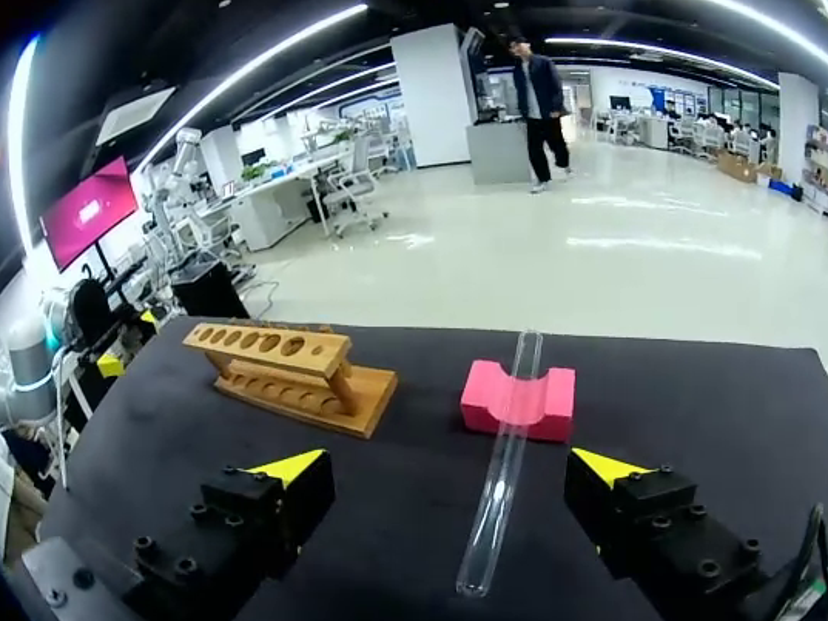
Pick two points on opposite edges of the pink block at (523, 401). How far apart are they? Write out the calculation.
Real size ≈ 7.7 cm
Edge pixels: (463, 395), (572, 406)
Size in pixels = sqrt((572 - 463)^2 + (406 - 395)^2) = 110 px
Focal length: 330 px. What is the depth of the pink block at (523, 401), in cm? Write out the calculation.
Depth = focal length * real size / size in pixels = 330 * 7.7 / 110 = 23.1 cm
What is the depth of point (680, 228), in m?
2.25
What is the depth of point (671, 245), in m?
2.05
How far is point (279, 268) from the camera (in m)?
2.68
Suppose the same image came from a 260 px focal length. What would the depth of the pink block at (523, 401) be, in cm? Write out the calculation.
Depth = focal length * real size / size in pixels = 260 * 7.7 / 110 = 18.2 cm
